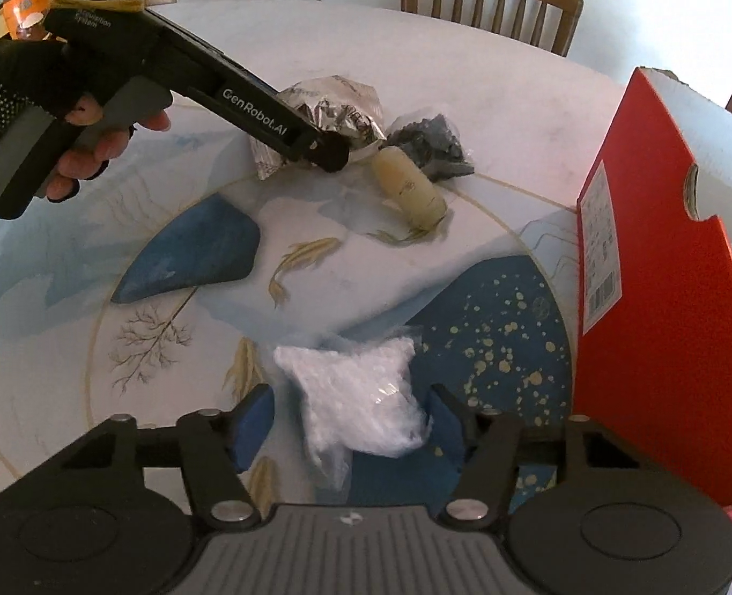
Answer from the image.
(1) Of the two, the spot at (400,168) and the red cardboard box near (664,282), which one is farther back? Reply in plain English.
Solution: In terms of distance to the camera, between the spot at (400,168) and the red cardboard box near (664,282) the larger belongs to the spot at (400,168).
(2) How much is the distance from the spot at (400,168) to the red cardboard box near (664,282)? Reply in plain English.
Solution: Measured in 3D, the distance from the spot at (400,168) to the red cardboard box near (664,282) is 0.144 metres.
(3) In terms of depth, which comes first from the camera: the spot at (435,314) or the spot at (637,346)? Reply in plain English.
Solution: In this photo, of the spot at (435,314) and the spot at (637,346), the one closer to the camera is the spot at (637,346).
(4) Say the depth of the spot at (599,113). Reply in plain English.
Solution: By my estimate, the spot at (599,113) is 0.315 metres from the camera.
